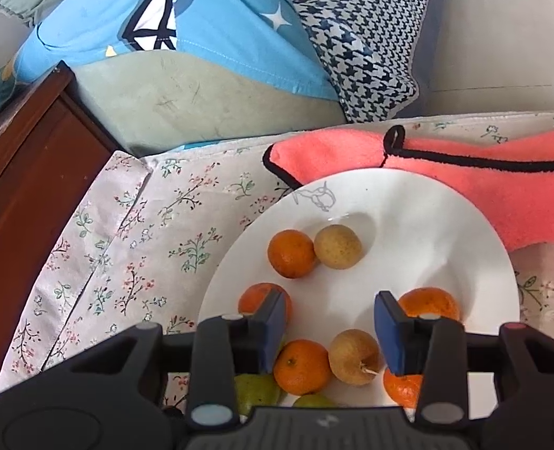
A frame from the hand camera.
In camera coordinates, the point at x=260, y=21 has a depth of 29 cm.
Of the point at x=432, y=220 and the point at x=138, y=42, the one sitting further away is the point at x=138, y=42.
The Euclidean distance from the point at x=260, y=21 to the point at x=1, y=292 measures 40 cm.
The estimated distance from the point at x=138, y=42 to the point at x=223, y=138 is 15 cm.
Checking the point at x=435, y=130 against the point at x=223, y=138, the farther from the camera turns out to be the point at x=223, y=138.
